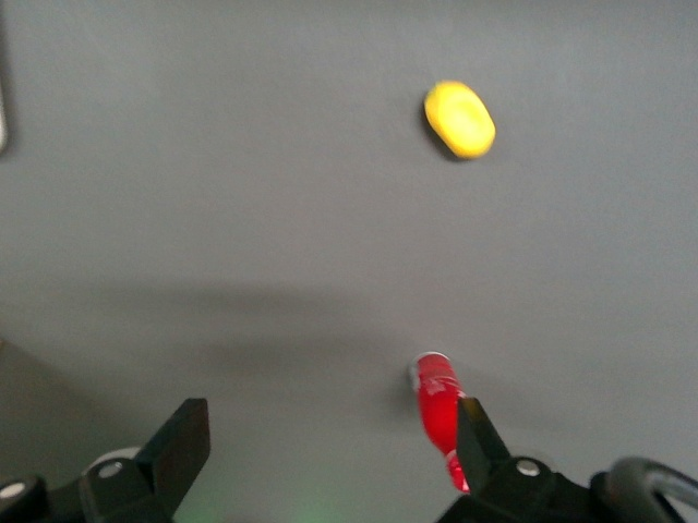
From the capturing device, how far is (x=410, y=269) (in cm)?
48.4

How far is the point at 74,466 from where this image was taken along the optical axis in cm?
53.0

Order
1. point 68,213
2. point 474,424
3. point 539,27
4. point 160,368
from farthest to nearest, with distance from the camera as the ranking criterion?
1. point 160,368
2. point 68,213
3. point 539,27
4. point 474,424

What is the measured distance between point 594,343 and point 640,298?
0.08 meters

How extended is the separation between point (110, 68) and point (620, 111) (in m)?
0.54

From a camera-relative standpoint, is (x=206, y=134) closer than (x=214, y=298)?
Yes

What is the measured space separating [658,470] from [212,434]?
0.48 metres

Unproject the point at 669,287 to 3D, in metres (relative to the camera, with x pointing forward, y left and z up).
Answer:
(0.494, -0.375, -0.030)

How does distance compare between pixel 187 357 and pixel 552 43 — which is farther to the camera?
pixel 187 357

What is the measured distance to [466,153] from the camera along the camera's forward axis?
0.42 metres

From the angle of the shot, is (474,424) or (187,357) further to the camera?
(187,357)

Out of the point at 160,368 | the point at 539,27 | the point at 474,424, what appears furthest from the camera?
the point at 160,368

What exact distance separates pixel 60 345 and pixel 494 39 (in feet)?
1.97

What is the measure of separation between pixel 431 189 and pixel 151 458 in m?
0.41

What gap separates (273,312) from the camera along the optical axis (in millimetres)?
491

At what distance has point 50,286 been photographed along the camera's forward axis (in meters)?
0.48

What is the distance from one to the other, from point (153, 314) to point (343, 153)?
11.33 inches

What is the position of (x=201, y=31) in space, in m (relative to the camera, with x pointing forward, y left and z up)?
(0.426, 0.156, 0.237)

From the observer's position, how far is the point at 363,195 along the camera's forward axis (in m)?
0.47

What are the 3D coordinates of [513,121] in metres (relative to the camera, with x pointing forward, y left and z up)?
(0.451, -0.172, 0.152)

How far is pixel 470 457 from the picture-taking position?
11.7 centimetres

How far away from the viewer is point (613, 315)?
501 mm

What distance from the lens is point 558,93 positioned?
44.5 centimetres
